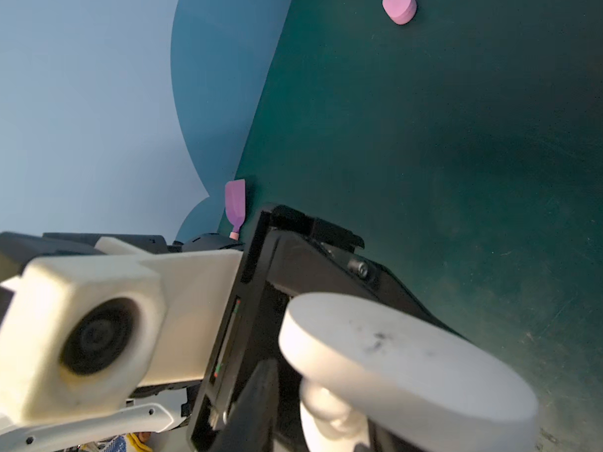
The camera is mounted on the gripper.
Find the distance between the open white charging case @ (403, 365) and the camera. Give it in m. No need to be exact.
About 0.07 meters.
As the gripper's camera sees it, which way, up or down, to aim at the open white charging case @ (403, 365)?
Up.
In the left-right direction, how far is the open white charging case @ (403, 365) from the fingers (m)? No need to be exact.
Right: 0.02 meters.
